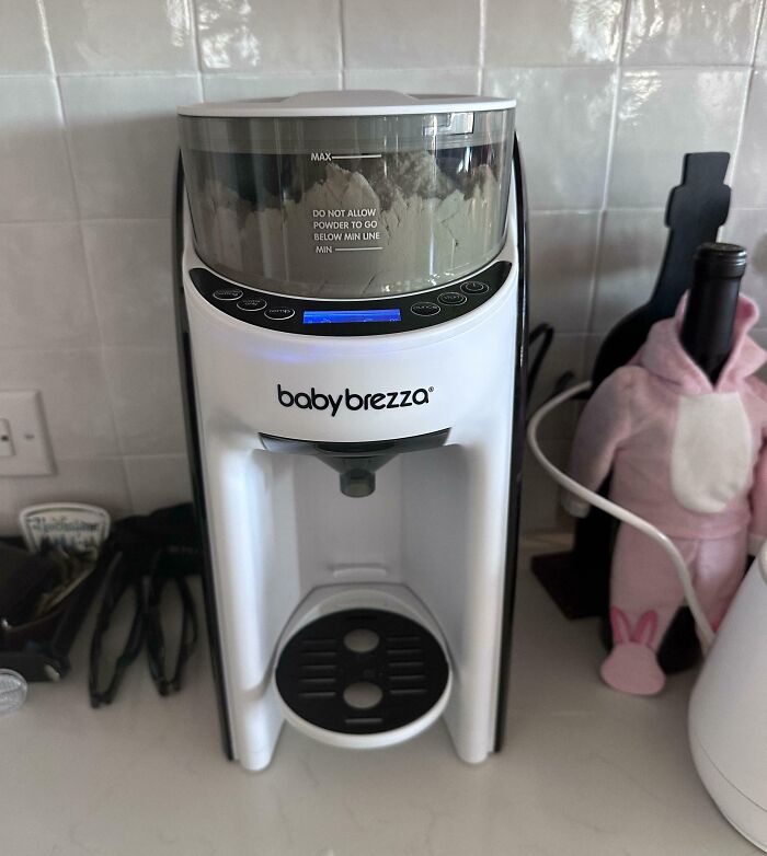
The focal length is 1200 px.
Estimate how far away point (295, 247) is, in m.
0.64
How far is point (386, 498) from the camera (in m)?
0.81
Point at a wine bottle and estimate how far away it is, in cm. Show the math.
Location: (712, 305)
Endpoints: (711, 382), (722, 243)
Span in the image = √((722 - 711)² + (382 - 243)²) = 139 px
True span ≈ 8.5 cm
Distance = focal length · true span / span in the image = 1200 · 8.5 / 139 = 73.4 cm
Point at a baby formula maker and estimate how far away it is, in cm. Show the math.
Location: (356, 408)
Endpoints: (351, 91), (362, 748)
Span in the image = √((362 - 351)² + (748 - 91)²) = 657 px
True span ≈ 36.2 cm
Distance = focal length · true span / span in the image = 1200 · 36.2 / 657 = 66.1 cm
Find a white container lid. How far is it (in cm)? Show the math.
Location: (348, 105)
Endpoints: (178, 108), (513, 102)
Span in the image = √((513 - 178)² + (108 - 102)²) = 335 px
True span ≈ 17.6 cm
Distance = focal length · true span / span in the image = 1200 · 17.6 / 335 = 63.0 cm
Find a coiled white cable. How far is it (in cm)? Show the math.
Location: (617, 510)
Endpoints: (536, 412), (711, 642)
Span in the image = √((711 - 536)² + (642 - 412)²) = 289 px
True span ≈ 18.8 cm
Distance = focal length · true span / span in the image = 1200 · 18.8 / 289 = 78.1 cm
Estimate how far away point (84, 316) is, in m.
0.87
